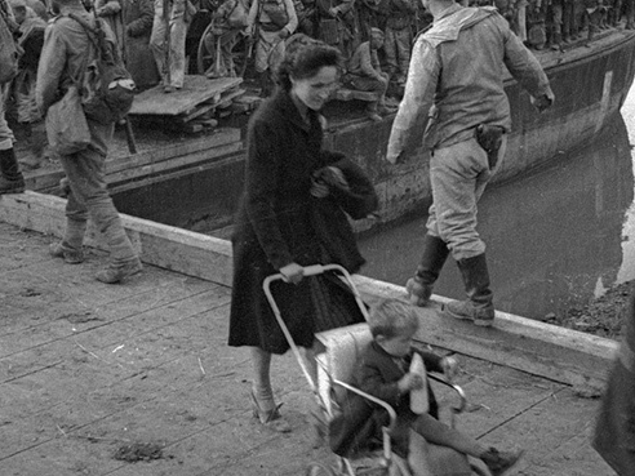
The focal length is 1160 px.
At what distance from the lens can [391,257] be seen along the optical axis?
631 inches

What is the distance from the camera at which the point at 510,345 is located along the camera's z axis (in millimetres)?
5579

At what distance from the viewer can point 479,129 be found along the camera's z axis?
5.42 m

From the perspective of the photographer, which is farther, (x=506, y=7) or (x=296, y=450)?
(x=506, y=7)

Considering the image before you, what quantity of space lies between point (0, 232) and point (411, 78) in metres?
3.84

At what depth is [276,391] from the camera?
18.1 ft

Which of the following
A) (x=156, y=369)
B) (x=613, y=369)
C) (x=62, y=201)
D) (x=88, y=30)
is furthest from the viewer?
(x=62, y=201)

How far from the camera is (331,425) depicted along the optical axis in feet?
13.4

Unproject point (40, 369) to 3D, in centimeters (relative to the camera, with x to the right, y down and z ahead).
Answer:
(-135, 64, 578)

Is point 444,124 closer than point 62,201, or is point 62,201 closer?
point 444,124

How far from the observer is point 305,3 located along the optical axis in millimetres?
15357

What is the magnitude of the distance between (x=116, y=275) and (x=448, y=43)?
270 centimetres

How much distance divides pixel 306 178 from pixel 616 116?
21.1 m

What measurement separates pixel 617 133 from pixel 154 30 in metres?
13.8

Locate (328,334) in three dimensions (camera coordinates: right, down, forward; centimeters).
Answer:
(4, 35, 426)

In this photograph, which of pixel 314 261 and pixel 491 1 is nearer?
pixel 314 261

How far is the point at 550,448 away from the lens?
4.78 meters

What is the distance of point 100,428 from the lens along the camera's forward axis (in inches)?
202

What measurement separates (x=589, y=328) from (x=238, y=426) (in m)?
5.04

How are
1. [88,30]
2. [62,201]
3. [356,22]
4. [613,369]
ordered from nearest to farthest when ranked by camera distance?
[613,369] → [88,30] → [62,201] → [356,22]

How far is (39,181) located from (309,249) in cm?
591

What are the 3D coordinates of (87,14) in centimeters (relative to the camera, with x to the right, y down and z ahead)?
(-136, -132, 697)

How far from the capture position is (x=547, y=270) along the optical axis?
1586 centimetres
